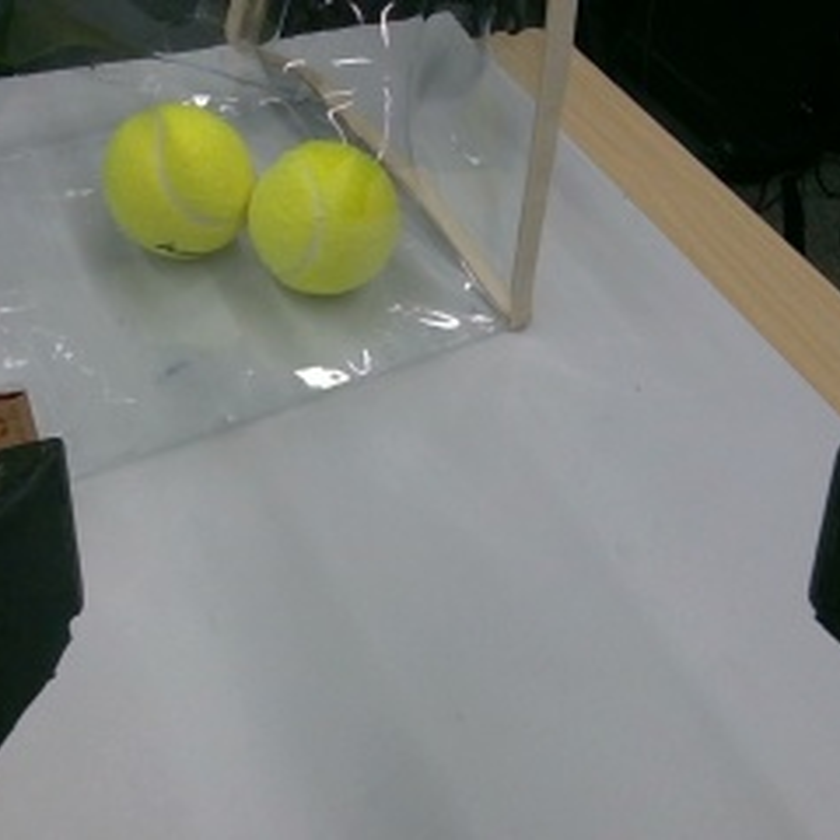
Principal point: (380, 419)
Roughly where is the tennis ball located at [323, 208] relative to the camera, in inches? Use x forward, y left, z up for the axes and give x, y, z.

[12.1, 0.9, 3.4]

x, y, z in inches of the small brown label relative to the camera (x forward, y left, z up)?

[9.6, 4.8, 0.1]

